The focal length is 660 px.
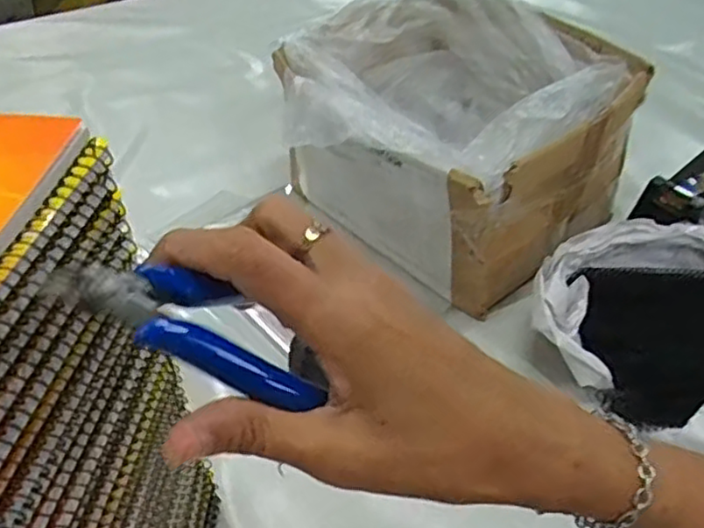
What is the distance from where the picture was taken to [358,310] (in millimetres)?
218

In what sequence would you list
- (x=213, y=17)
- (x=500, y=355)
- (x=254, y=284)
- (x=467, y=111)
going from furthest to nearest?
1. (x=213, y=17)
2. (x=467, y=111)
3. (x=500, y=355)
4. (x=254, y=284)

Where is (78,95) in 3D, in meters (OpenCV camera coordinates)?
(-0.395, -0.242, 0.963)

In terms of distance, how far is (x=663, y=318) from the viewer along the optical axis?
1.831 ft

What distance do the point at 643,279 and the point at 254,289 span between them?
46.7 cm

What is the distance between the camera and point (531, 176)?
1.776 ft

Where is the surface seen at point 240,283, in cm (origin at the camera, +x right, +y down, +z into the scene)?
(-3.6, 0.6, 21.3)

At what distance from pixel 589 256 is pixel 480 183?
14.4cm

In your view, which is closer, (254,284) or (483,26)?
(254,284)

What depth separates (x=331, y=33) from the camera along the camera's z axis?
0.701 m

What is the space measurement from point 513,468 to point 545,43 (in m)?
0.562

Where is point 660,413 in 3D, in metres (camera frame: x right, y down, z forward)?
(0.241, 0.117, 0.514)

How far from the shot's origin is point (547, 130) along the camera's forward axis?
535 mm

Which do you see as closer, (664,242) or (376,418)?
(376,418)

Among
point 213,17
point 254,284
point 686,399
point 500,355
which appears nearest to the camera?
point 254,284

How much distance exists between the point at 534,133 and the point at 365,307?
35.8 cm

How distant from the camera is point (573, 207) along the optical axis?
620 mm

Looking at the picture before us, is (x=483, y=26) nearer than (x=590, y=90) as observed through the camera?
No

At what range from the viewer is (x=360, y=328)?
0.708ft

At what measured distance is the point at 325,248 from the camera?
0.237 metres

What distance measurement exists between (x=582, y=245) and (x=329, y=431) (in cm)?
41.4

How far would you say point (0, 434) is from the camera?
8.40 inches

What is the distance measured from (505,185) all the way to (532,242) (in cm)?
12.0
